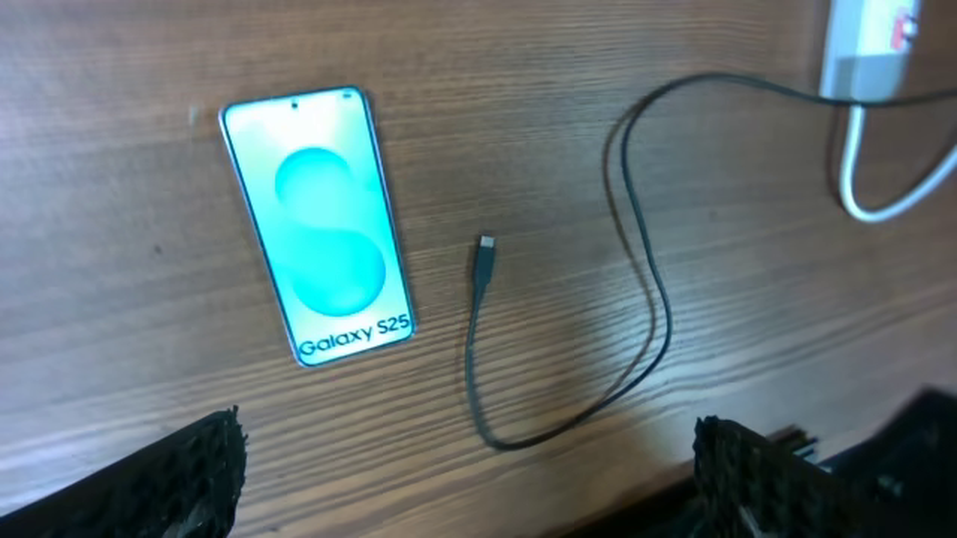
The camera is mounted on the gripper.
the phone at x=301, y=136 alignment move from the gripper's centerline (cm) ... left: 8.9 and up: 2.6
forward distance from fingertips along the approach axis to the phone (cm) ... 17.6
